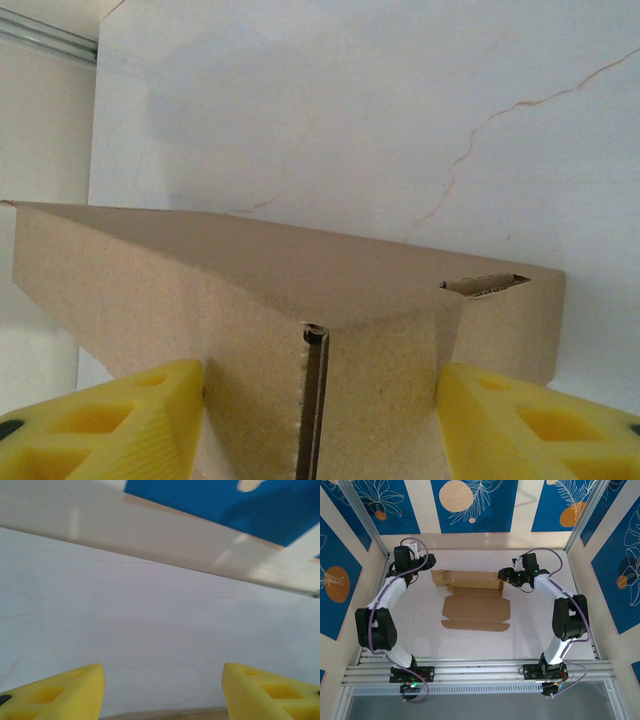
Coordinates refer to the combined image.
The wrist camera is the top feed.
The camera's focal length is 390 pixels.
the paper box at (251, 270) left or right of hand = left
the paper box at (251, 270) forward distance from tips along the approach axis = 2.3 centimeters
